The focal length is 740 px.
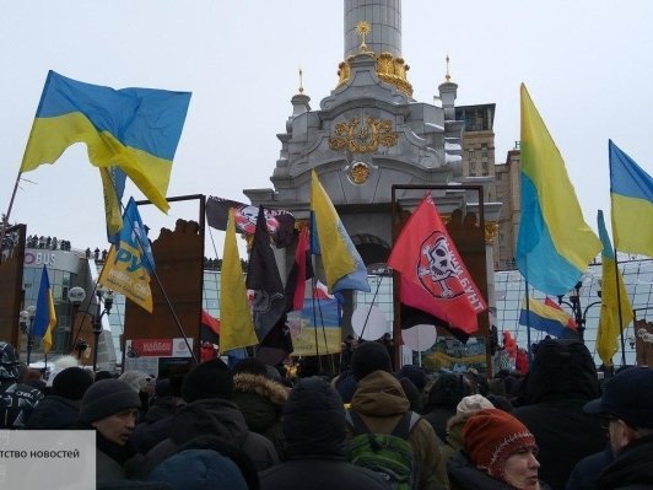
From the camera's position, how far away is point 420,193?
80.9ft

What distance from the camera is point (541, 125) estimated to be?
29.2ft

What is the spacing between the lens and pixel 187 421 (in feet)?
12.9

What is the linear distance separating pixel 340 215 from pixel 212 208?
870cm

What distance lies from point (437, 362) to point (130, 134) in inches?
310

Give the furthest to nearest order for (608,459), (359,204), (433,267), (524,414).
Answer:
(359,204), (433,267), (524,414), (608,459)

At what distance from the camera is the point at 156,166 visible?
25.6 feet

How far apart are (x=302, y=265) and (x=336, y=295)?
2.06 meters

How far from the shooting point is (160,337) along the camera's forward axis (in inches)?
516

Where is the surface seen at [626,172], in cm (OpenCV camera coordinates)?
(376, -91, 927)

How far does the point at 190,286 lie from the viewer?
13207 mm

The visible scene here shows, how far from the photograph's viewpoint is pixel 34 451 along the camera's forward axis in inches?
132

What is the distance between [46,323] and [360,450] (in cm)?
1413

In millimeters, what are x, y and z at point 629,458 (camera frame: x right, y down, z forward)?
(1166, 823, 2854)

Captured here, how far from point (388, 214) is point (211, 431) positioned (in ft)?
70.6

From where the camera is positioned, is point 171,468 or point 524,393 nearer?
point 171,468

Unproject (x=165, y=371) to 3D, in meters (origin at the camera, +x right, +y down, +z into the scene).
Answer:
(-1.43, 1.12, 6.49)

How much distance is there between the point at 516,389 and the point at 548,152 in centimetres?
283

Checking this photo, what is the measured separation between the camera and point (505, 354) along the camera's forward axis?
21.7 m

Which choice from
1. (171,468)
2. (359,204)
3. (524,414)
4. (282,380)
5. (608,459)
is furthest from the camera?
(359,204)

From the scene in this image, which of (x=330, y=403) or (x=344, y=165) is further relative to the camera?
(x=344, y=165)

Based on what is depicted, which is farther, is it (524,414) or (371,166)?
(371,166)

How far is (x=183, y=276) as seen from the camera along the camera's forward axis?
1335 centimetres
